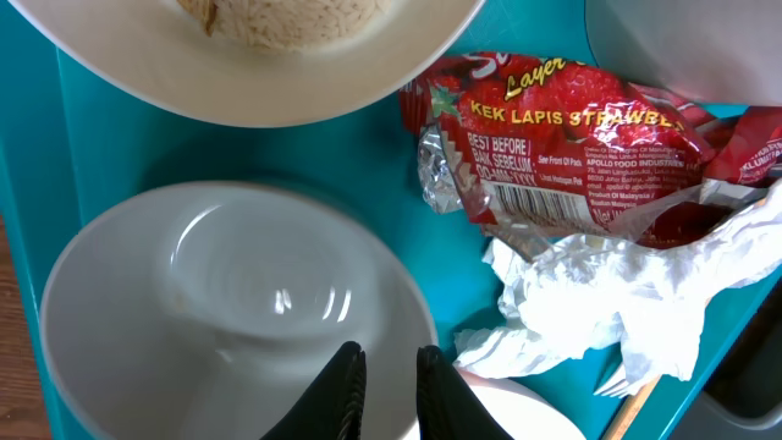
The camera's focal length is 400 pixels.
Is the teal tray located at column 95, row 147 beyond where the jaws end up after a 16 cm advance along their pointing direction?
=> no
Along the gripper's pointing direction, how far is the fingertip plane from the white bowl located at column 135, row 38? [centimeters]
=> 4.0 cm
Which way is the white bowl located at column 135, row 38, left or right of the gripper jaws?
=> left
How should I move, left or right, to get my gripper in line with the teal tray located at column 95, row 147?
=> left
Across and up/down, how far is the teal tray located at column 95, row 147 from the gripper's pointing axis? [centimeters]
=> left: 10.5 cm / up: 3.4 cm
